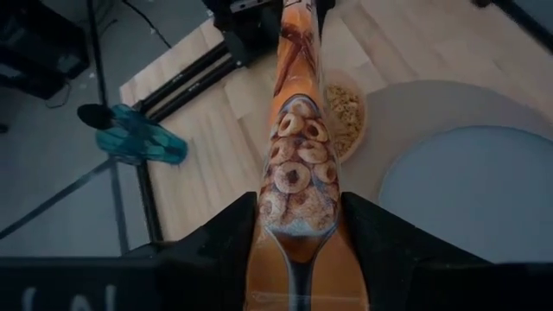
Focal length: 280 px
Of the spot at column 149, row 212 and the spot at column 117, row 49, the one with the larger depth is the spot at column 117, row 49.
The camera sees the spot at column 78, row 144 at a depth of 2.14 m.
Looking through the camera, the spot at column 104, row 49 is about 2.35 m away.
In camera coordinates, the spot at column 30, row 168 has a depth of 2.30 m.
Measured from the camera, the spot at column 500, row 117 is 0.39 m away.
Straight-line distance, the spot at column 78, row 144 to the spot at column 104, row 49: 0.85 m.
